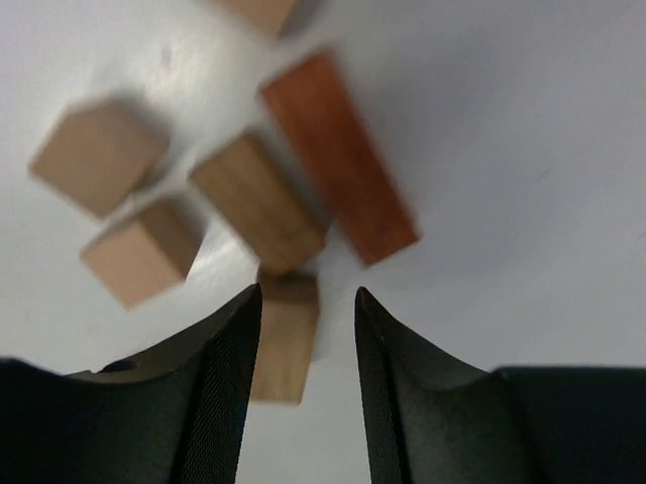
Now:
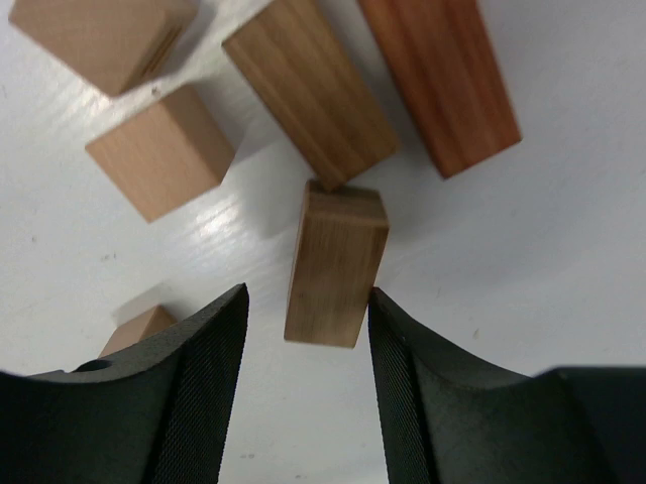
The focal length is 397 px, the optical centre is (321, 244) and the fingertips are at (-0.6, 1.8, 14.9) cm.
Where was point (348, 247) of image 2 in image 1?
[289, 323]
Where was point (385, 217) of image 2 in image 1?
[317, 299]
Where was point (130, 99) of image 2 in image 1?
[115, 213]
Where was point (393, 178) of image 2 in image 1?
[326, 267]
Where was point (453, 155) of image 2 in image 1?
[370, 250]
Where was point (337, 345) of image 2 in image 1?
[285, 401]
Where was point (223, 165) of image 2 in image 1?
[188, 262]
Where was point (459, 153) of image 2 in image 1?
[374, 249]
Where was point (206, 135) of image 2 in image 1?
[174, 240]
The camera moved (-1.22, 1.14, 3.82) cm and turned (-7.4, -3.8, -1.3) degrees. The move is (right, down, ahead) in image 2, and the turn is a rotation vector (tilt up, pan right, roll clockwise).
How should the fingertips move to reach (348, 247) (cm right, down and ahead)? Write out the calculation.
In image 1: (289, 323)
Lens distortion: small
Without the rotation = (289, 323) rotated by (7.4, 3.8, 1.3) degrees = (315, 270)
Parallax in x = 315 − 348 = -33 px
Pixels from centre = 315 − 321 = -6 px
Depth = (focal length × move right − pixels from centre × move ahead) ÷ parallax = (397 × (-1.22) − (-6) × 3.82) ÷ (-33) = (-484.34 − (-22.92)) ÷ (-33) = -461.42 ÷ (-33) = 14.0 cm
Right of the camera = (x − centre x) × depth ÷ focal length = (348 − 321) × 14.0 ÷ 397 = 1.0 cm
Down from the camera = (y − centre y) × depth ÷ focal length = (247 − 244) × 14.0 ÷ 397 = 0.1 cm
From the fingertips = (right, down, depth) − fingertips = (1.0, 0.1, 14.0) − (-0.6, 1.8, 14.9) = (1.6, -1.7, -0.9) cm
Would the fingertips close on that exact spot? maybe
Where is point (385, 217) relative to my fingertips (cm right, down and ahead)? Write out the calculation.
In image 1: (317, 299)
Lens distortion: small
Without the rotation = (317, 299) rotated by (7.4, 3.8, 1.3) degrees = (343, 248)
Parallax in x = 343 − 385 = -42 px
Pixels from centre = 343 − 321 = 22 px
Depth = (focal length × move right − pixels from centre × move ahead) ÷ parallax = (397 × (-1.22) − 22 × 3.82) ÷ (-42) = (-484.34 − 84.04) ÷ (-42) = -568.38 ÷ (-42) = 13.5 cm
Right of the camera = (x − centre x) × depth ÷ focal length = (385 − 321) × 13.5 ÷ 397 = 2.2 cm
Down from the camera = (y − centre y) × depth ÷ focal length = (217 − 244) × 13.5 ÷ 397 = -0.9 cm
From the fingertips = (right, down, depth) − fingertips = (2.2, -0.9, 13.5) − (-0.6, 1.8, 14.9) = (2.8, -2.7, -1.4) cm
Would the fingertips close on that exact spot? no
